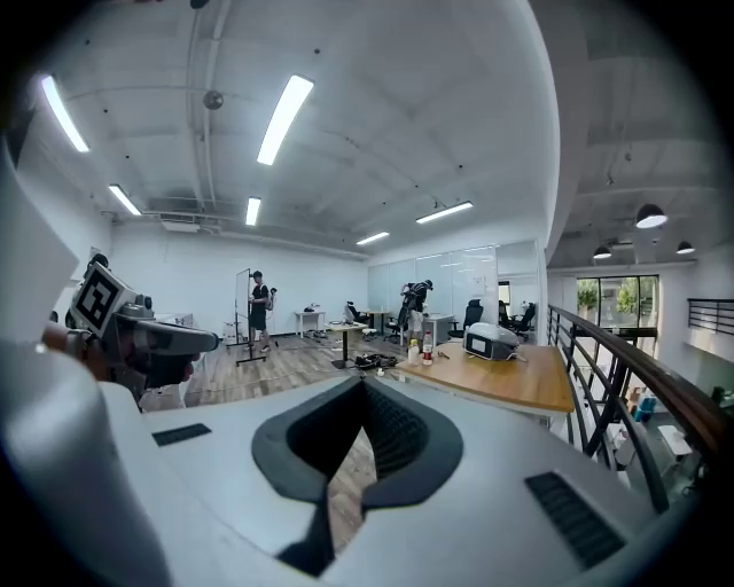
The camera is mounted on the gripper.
the point at (391, 289) distance from lens: 5.76m
sensor-to-point at (478, 265) distance: 3.67m
the point at (349, 200) z distance from camera: 4.24m
greater camera distance (the point at (401, 369), the point at (451, 289)): the point at (451, 289)
estimated depth of the point at (297, 175): 3.16m
